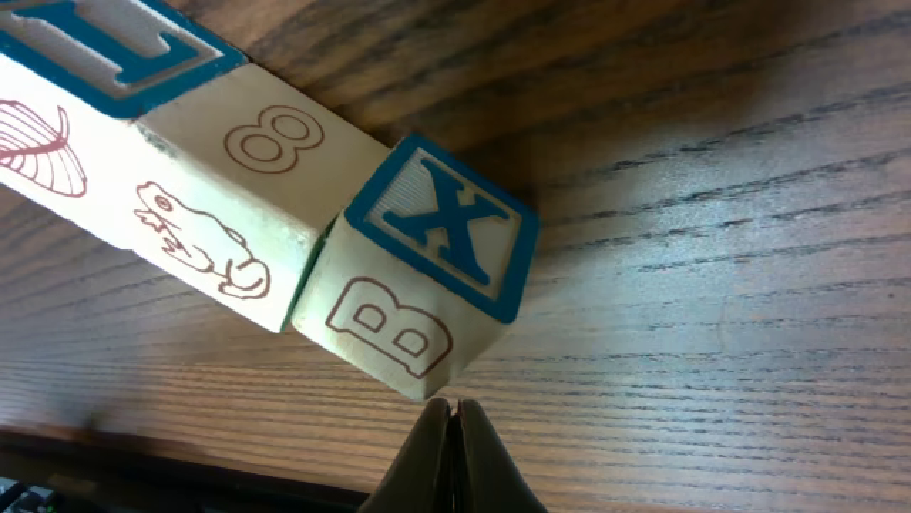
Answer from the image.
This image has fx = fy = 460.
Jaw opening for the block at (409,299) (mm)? 30
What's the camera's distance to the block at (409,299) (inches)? 2.8
